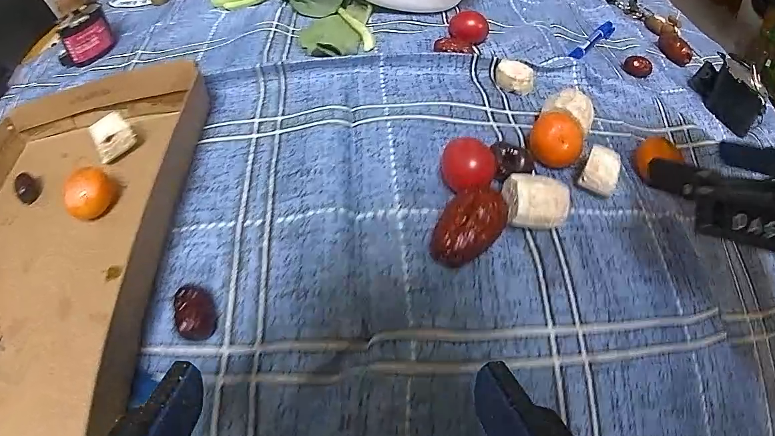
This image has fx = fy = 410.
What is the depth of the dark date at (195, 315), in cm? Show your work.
Physical size ≈ 2.7 cm
Opposite edges: (194, 283), (196, 341)
Size in the image = √((196 - 194)² + (341 - 283)²) = 58 px
Distance from the camera = focal length × physical size / size in the image = 410 × 2.7 / 58 = 19.1 cm
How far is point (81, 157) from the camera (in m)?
0.26
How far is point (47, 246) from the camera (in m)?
0.21
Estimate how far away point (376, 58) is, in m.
0.27
